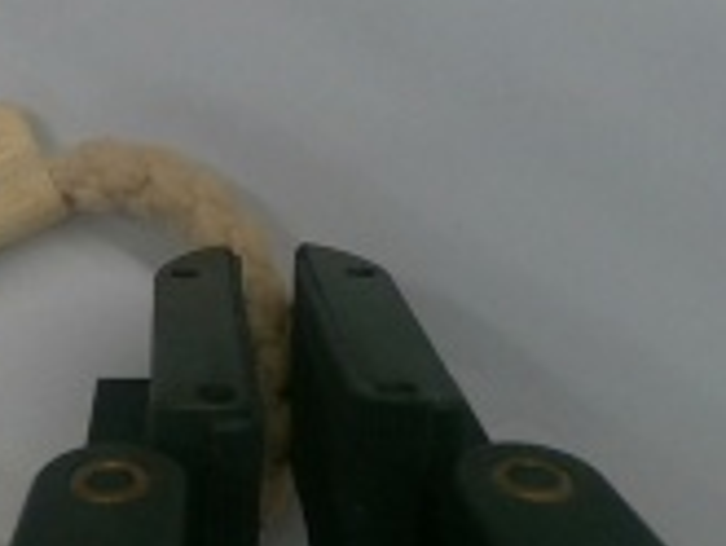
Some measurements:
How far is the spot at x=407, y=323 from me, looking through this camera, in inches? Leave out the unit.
3.3
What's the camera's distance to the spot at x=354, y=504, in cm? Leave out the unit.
7.4
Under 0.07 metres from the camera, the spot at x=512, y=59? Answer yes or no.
No.
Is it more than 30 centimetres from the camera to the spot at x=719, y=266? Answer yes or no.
No.
